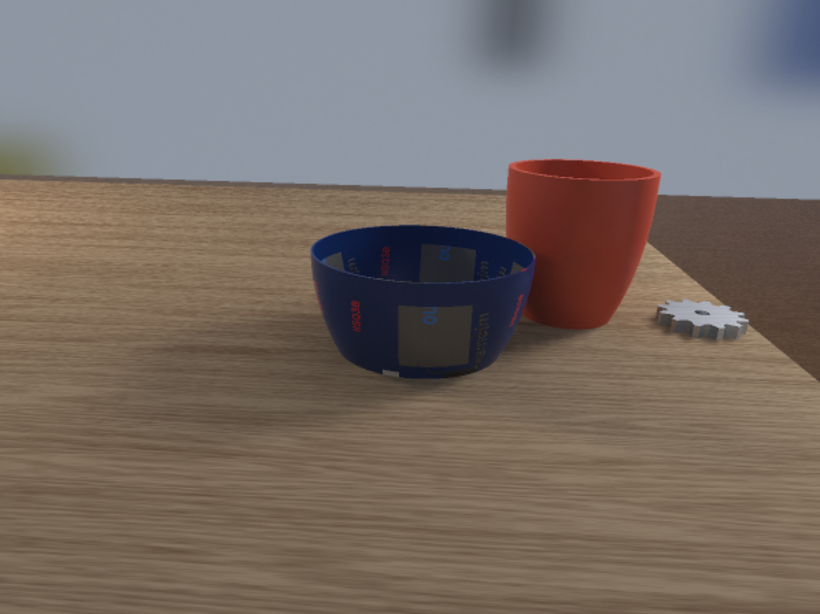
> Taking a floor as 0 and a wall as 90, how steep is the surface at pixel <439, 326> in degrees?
Roughly 79 deg.
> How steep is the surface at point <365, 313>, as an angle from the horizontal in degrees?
Roughly 80 deg.
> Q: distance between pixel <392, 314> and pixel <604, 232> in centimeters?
Roughly 13.4 cm.
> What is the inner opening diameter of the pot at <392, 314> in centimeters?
Roughly 11.4 cm.
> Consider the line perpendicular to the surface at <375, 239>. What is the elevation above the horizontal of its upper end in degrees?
Roughly 4 deg.
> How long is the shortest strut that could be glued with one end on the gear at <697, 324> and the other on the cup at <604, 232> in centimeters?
Roughly 2.3 cm.
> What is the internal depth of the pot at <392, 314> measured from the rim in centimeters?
Roughly 4.7 cm.
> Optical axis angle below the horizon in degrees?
Roughly 20 deg.
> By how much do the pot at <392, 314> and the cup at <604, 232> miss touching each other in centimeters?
Roughly 0.9 cm.
